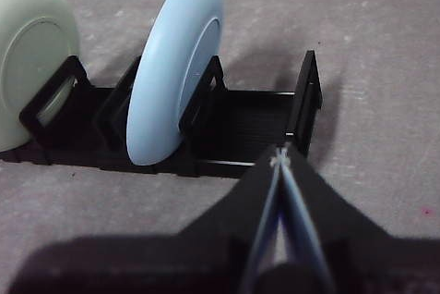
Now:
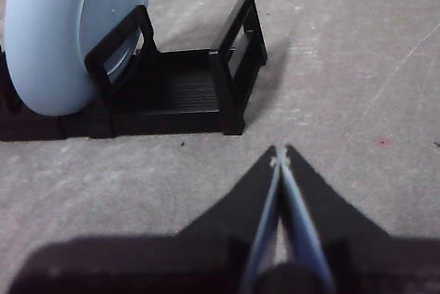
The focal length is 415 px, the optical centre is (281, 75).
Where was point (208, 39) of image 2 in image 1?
[265, 69]
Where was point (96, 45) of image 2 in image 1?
[186, 109]
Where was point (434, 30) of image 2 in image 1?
out of view
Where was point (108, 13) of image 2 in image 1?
[195, 80]
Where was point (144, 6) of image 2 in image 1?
[217, 56]
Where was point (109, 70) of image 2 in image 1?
[192, 119]
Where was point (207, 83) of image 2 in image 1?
[271, 126]
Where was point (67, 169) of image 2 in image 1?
[164, 206]
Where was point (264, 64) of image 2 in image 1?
[319, 107]
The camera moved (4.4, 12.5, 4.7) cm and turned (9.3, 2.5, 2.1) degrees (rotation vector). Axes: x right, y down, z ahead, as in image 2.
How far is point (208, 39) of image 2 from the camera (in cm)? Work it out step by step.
In image 1: (265, 69)
Lens distortion: small
Corrected for the turn = (265, 69) rotated by (-9.3, -2.5, -2.1) degrees = (248, 138)
Shift in y = 138 - 39 = 99 px
Pixels from centre = 138 - 75 = 63 px
Depth = (focal length * move down - pixels from centre * move ahead) / shift = (415 * 12.5 - 63 * 4.7) / 99 = (5187.5 - 296.1) / 99 = 4891.4 / 99 = 49.4 cm
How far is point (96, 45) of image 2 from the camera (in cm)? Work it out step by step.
In image 1: (186, 109)
Lens distortion: small
Corrected for the turn = (186, 109) rotated by (-9.3, -2.5, -2.1) degrees = (166, 183)
Shift in y = 183 - 45 = 138 px
Pixels from centre = 183 - 75 = 108 px
Depth = (focal length * move down - pixels from centre * move ahead) / shift = (415 * 12.5 - 108 * 4.7) / 138 = (5187.5 - 507.6) / 138 = 4679.9 / 138 = 33.9 cm
